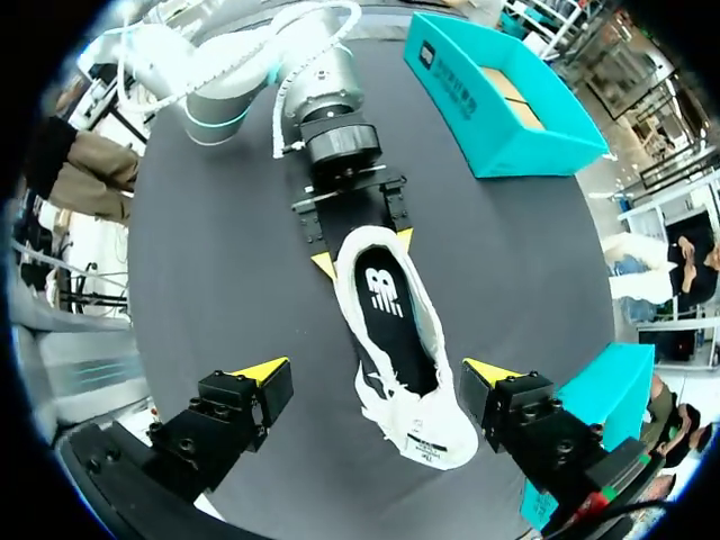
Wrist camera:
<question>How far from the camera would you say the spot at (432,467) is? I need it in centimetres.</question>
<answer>Looks like 27.2 cm.</answer>
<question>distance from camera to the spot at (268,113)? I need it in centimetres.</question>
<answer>31.9 cm, roughly.</answer>
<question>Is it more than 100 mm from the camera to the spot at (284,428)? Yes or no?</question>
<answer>Yes</answer>
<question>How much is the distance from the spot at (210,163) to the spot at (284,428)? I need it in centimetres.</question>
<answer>That's roughly 43.7 cm.</answer>
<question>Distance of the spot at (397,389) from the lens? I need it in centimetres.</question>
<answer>Looks like 24.1 cm.</answer>
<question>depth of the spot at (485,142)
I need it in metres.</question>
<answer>Maybe 0.278 m.</answer>
